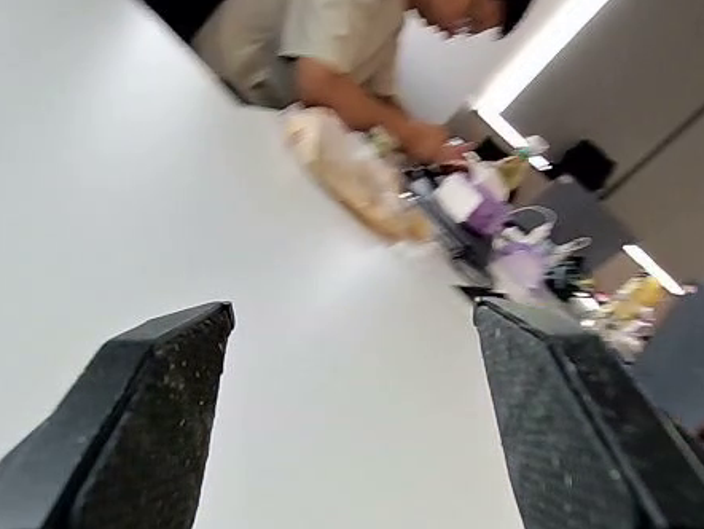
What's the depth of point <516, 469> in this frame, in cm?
8.1 cm
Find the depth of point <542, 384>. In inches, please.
2.7 in
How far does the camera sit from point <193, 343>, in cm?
8.1 cm
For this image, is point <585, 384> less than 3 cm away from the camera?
no
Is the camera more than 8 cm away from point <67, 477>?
no
